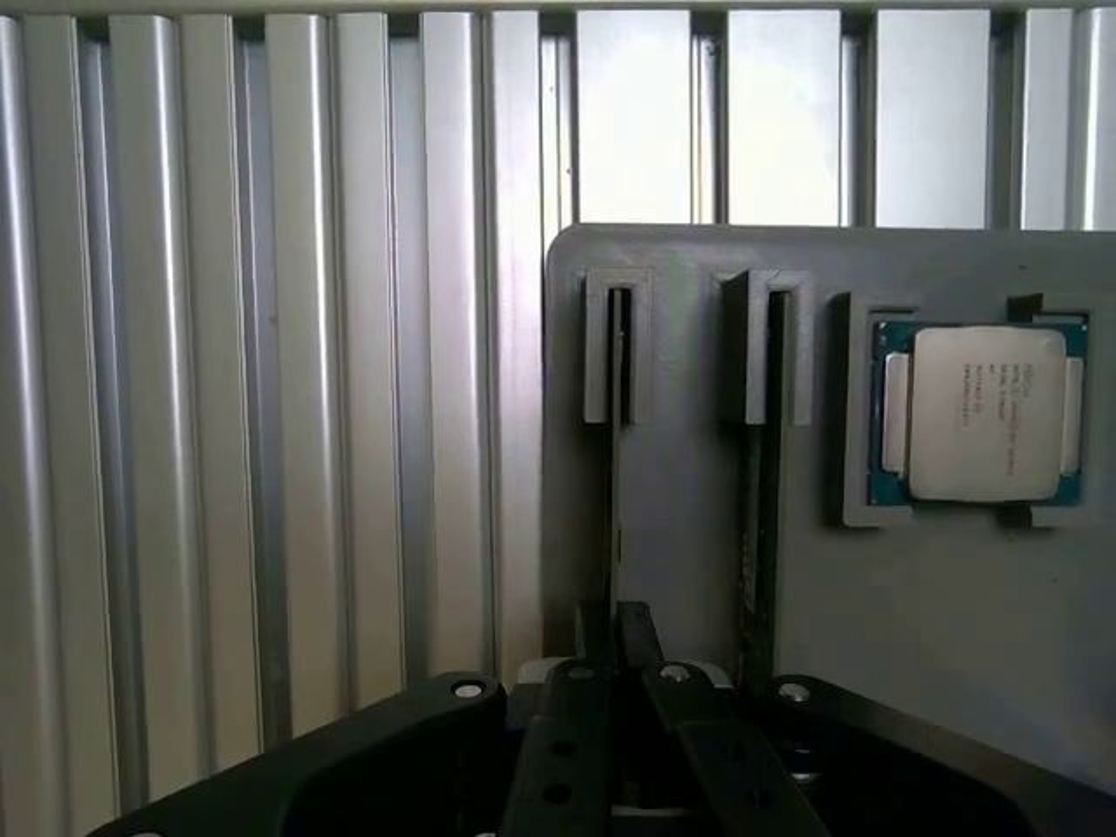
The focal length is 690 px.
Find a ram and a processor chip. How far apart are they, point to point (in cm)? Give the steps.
Ram: pixel (616, 452), depth ≈ 16.3 cm
Processor chip: pixel (972, 412), depth ≈ 16.5 cm
Difference in the image plane ≈ 8.7 cm
Depth difference = 16.5 - 16.3 = 0.2 cm
Distance = √(difference in the image plane² + depth difference²) = √(8.7² + 0.2²) = 8.7 cm
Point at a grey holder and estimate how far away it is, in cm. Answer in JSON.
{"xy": [942, 612], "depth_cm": 18.2}
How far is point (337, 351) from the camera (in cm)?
18.3
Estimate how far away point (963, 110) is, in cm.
18.1
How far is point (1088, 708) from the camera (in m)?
0.18
